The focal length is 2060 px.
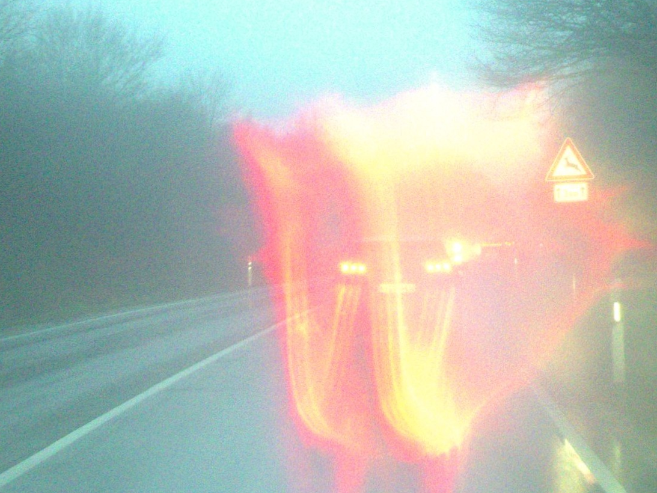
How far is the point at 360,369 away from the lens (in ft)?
85.5

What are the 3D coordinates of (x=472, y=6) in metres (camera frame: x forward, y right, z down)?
(35.27, 2.46, -4.08)

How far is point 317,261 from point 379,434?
7.60ft

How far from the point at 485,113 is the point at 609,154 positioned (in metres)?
2.25

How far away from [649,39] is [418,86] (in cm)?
402

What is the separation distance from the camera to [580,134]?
35295 millimetres

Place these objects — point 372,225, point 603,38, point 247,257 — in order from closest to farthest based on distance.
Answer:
point 372,225 → point 603,38 → point 247,257

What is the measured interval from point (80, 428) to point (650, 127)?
21023 mm

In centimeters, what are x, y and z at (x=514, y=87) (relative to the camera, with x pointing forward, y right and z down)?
(3521, 318, -270)

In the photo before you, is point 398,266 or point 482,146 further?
point 482,146

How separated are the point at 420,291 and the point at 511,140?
983 cm

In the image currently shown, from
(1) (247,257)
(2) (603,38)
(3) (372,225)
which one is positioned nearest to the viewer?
(3) (372,225)

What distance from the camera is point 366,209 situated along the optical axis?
85.8 feet

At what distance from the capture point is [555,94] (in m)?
35.2

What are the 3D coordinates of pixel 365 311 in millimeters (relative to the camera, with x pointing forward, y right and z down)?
(26091, 465, 820)

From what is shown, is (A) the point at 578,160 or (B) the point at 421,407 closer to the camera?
(B) the point at 421,407

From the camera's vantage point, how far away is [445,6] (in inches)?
1386

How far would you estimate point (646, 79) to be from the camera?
35.1m

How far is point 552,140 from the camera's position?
35.3 m

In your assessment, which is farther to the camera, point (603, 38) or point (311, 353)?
point (603, 38)

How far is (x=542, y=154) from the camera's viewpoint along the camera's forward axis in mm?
35332

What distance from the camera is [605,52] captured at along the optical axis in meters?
35.1

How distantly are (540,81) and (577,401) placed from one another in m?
5.52
